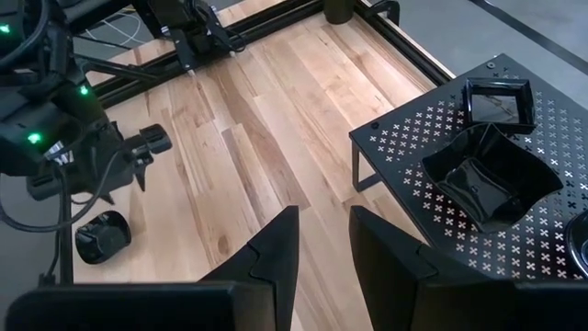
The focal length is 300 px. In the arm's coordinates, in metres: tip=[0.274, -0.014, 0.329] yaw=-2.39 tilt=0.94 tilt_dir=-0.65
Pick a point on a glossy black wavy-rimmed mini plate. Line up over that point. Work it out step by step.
Glossy black wavy-rimmed mini plate: at (492, 177)
Where the gripper would land: (365, 314)
Gap right in the image ~ 0.142 m
Gap up in the image ~ 0.104 m
Image right, in the arm's axes = (cos(yaw), sin(yaw)) = (cos(-2.39), sin(-2.39)) = (-0.731, -0.683)
Image up, in the arm's axes = (-sin(yaw), cos(yaw)) = (0.683, -0.731)
Move = gap right * image right + gap up * image up = 0.142 * (-0.731, -0.683) + 0.104 * (0.683, -0.731) = (-0.033, -0.173) m
Goal = tip + move = (0.274, -0.014) + (-0.033, -0.173) = (0.241, -0.187) m
Distance to move = sqrt((-0.033)**2 + (-0.173)**2) = 0.176 m
Lined up to begin with (within 0.02 m)? 0.176 >= 0.02, so no
